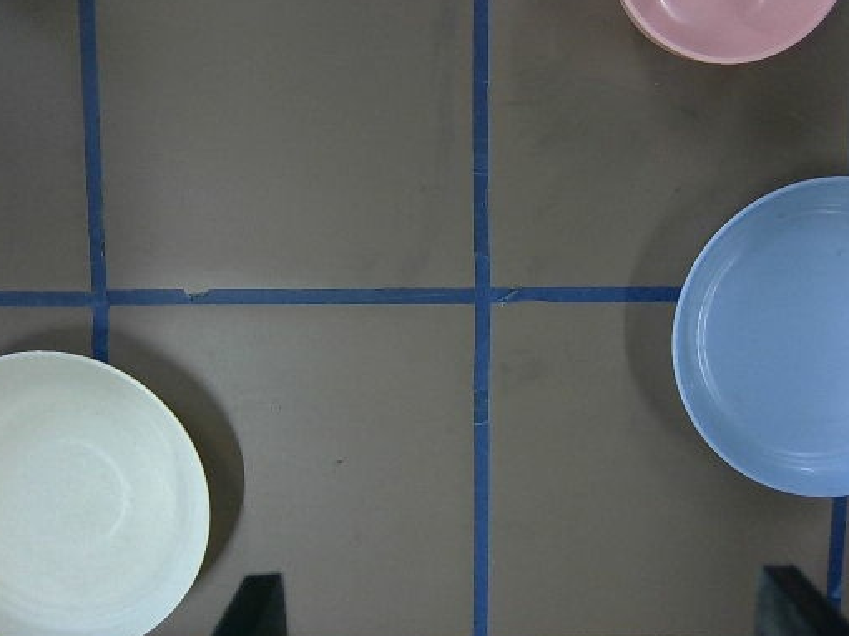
What's the z-distance of the blue plate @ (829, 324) from the camera? -> 49.7 cm
Q: lateral offset of the blue plate from the end effector's fingertips. -> right by 22.6 cm
Up or down, and how much, to bring the fingers in line with the blue plate in the wrist camera picture? -> up by 1.0 cm
